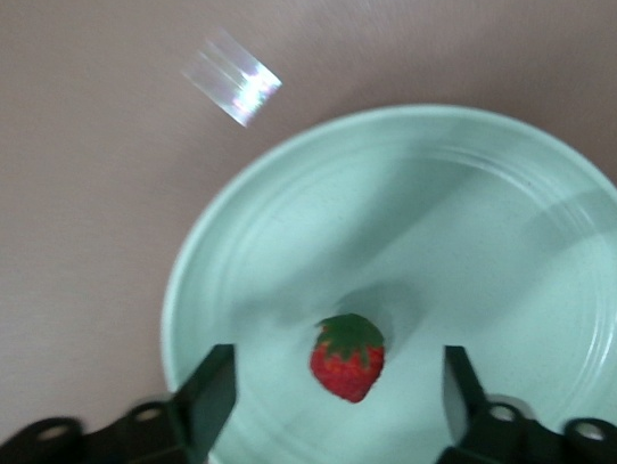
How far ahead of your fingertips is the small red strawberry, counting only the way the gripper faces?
approx. 0.6 centimetres
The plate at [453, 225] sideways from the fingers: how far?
right 4.6 centimetres
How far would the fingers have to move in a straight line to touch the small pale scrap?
approx. 11.9 centimetres
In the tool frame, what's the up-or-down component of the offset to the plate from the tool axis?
up 4.8 centimetres
